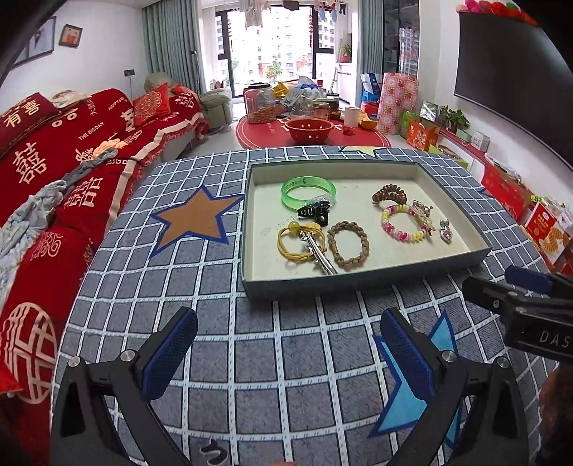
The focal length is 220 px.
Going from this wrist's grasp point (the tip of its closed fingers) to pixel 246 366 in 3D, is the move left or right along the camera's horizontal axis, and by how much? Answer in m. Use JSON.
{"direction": "left", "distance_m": 0.034}

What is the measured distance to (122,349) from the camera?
0.512 feet

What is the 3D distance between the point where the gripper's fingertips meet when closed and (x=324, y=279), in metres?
0.054

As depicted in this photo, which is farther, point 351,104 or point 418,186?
point 351,104

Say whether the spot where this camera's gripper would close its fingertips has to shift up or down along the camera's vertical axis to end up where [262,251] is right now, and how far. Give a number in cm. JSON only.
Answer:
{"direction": "up", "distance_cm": 2.8}

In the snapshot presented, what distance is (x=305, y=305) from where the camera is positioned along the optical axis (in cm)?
19.5

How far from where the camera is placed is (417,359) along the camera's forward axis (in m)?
0.066

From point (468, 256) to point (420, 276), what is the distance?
6.8 cm

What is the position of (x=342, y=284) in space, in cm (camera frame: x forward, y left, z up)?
(18.6, -4.6, -3.3)

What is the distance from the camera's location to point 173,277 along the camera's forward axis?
218mm

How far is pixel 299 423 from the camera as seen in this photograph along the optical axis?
12.3 cm

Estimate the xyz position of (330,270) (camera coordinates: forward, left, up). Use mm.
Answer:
(207, -39, -24)

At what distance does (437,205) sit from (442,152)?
1785mm

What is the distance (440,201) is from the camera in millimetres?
285

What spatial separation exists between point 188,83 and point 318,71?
2742 millimetres

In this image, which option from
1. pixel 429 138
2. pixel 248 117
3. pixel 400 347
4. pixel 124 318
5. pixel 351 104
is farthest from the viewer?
pixel 351 104

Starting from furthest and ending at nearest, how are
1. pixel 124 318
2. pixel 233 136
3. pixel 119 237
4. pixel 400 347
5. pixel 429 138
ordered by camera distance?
pixel 233 136, pixel 429 138, pixel 119 237, pixel 124 318, pixel 400 347

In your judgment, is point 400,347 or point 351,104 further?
point 351,104

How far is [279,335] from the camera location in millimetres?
175

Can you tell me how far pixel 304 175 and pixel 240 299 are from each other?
8.58 inches

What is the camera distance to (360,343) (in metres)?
0.166

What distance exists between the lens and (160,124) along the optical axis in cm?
126.5

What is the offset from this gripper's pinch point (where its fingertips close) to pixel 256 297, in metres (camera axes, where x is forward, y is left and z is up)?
(0.060, 0.029, -0.011)

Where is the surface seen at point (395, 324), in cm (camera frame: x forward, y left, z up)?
(9.0, -5.0, -3.7)

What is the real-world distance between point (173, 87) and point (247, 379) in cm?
300.8

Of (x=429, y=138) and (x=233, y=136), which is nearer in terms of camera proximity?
(x=429, y=138)

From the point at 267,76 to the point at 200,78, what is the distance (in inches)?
69.91
